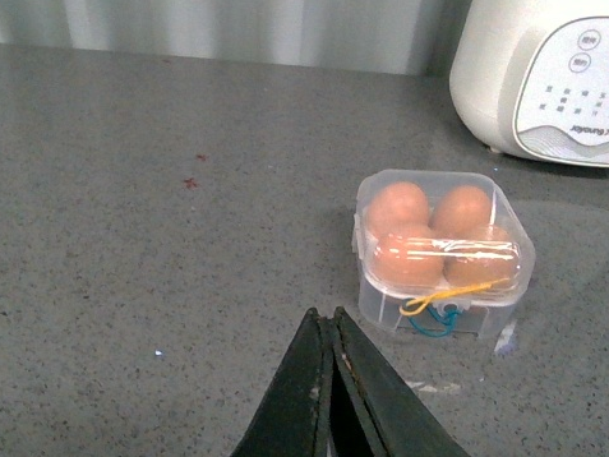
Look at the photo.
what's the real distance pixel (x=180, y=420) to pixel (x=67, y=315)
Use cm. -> Around 10.4 cm
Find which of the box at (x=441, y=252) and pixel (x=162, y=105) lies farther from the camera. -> Pixel (x=162, y=105)
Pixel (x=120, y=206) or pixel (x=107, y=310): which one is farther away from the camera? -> Pixel (x=120, y=206)
